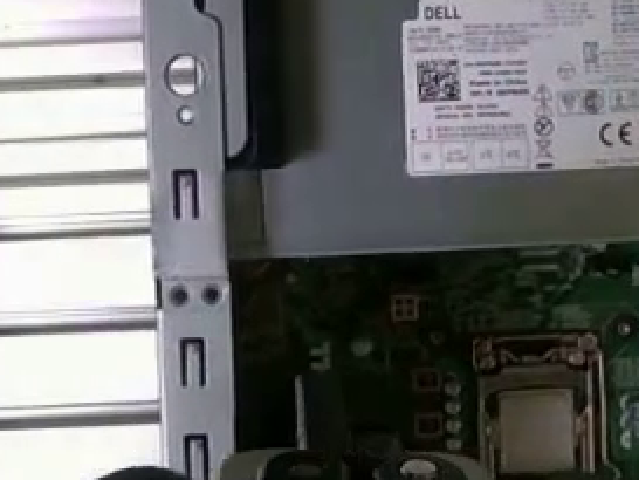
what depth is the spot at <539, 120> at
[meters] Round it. 0.22 meters
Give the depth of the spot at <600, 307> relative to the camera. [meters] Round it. 0.38 meters
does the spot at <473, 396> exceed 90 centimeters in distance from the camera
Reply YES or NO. NO
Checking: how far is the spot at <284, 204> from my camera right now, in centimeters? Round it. 22 centimeters
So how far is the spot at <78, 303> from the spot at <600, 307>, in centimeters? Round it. 21 centimeters
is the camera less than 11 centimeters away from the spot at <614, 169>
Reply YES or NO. NO
